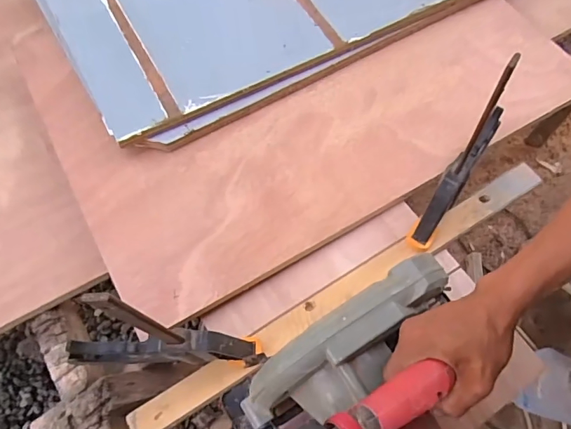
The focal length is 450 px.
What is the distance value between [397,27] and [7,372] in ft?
3.781

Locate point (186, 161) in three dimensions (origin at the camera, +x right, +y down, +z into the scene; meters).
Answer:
(-0.133, -0.072, 0.639)

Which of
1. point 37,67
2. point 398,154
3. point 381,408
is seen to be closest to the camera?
point 381,408

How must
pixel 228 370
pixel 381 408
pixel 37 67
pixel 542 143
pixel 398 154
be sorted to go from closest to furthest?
1. pixel 381 408
2. pixel 228 370
3. pixel 398 154
4. pixel 37 67
5. pixel 542 143

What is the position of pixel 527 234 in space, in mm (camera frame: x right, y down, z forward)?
(683, 57, 1219)

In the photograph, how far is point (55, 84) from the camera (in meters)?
0.695

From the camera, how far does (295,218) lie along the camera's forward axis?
0.591 meters

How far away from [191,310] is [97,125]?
309 mm

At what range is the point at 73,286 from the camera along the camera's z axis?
614 millimetres

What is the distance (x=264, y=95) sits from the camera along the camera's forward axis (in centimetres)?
66.2

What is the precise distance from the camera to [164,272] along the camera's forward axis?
565mm

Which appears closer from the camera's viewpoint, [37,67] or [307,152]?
[307,152]

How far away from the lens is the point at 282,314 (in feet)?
1.827

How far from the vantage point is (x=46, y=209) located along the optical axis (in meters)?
0.677

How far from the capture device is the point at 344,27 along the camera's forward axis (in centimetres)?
122.5

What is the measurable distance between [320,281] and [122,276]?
9.50 inches

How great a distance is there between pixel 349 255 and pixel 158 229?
24.7 centimetres

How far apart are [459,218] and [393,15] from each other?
0.808 meters

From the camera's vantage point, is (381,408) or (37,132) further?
(37,132)

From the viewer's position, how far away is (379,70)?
2.277 ft

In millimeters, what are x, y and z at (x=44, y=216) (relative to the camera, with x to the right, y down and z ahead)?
(-338, 4, 671)

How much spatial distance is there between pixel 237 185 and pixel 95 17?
0.365 m

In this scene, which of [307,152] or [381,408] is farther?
[307,152]
